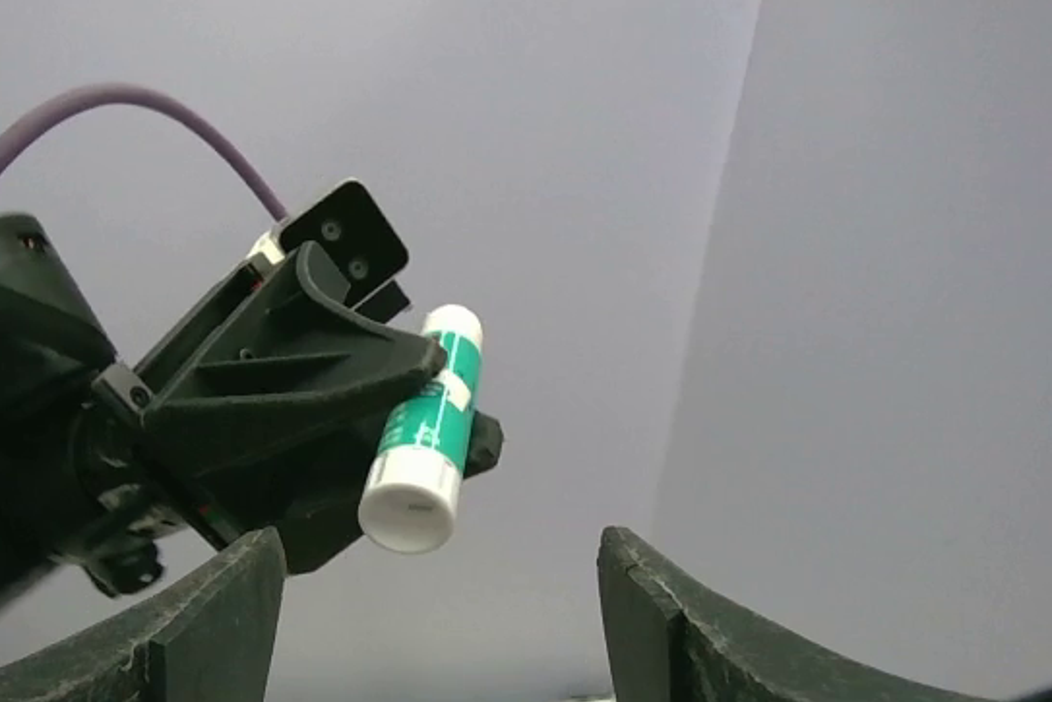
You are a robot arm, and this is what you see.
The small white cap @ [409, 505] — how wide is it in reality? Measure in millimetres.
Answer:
Something like 18mm.
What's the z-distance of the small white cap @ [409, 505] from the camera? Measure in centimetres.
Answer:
Roughly 14.9cm.
